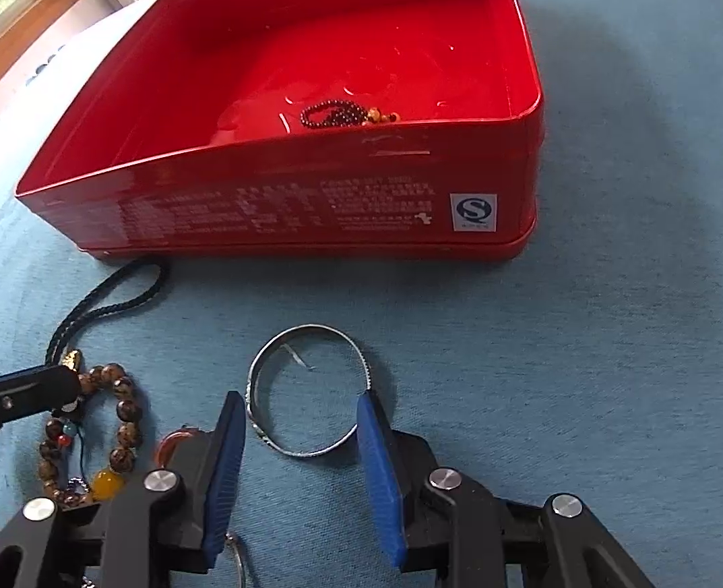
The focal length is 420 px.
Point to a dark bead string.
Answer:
[333, 113]

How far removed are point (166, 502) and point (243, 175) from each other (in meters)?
0.101

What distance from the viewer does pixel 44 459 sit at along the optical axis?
15.4cm

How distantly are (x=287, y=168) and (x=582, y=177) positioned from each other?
127 mm

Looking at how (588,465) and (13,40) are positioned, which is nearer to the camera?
(588,465)

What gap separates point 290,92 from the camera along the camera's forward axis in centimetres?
23.3

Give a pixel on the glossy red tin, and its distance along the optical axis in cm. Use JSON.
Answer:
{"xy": [300, 214], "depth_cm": 14.5}

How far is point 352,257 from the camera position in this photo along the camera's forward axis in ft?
0.549

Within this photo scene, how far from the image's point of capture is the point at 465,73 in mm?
204

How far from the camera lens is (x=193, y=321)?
0.174m

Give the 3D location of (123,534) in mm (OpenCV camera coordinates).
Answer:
(-40, 43, 55)

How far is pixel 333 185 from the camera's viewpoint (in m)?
0.128

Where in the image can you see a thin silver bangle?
(310,392)

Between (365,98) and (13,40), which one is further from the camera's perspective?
(13,40)

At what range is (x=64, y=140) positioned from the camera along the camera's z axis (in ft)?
0.621

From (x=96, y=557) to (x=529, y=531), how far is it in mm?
89

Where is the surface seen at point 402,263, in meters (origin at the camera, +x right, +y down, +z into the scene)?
(0.016, -0.012, 0.162)

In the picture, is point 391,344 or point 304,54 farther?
point 304,54

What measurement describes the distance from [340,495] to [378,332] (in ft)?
0.197

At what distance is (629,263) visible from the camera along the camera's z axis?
138 mm
